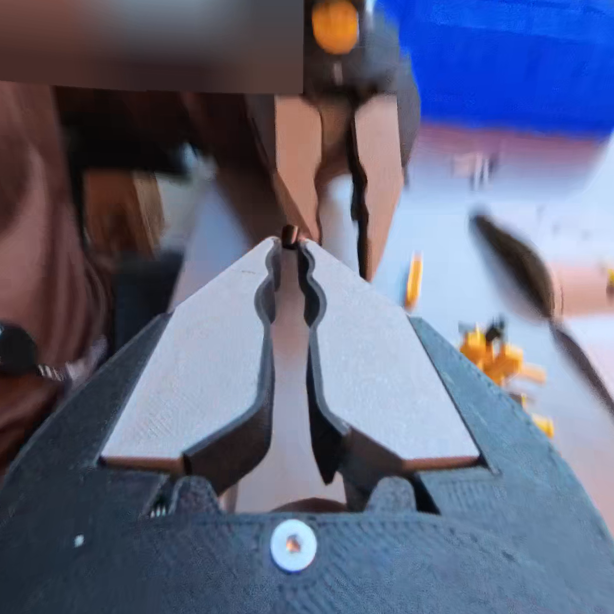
deeper of the worktop seen at (454, 267) and the point at (266, 594): The worktop seen at (454, 267)
depth at the point at (322, 318): 10 cm
Euclidean distance the point at (266, 594) to the worktop seen at (454, 267): 26 cm
depth to the point at (307, 482): 17 cm
more remote of the point at (505, 365) and the point at (387, 307): The point at (505, 365)
measured depth of the point at (280, 119): 20 cm
camera range to the point at (226, 127): 32 cm
Euclidean the point at (280, 119)–the point at (226, 127): 14 cm
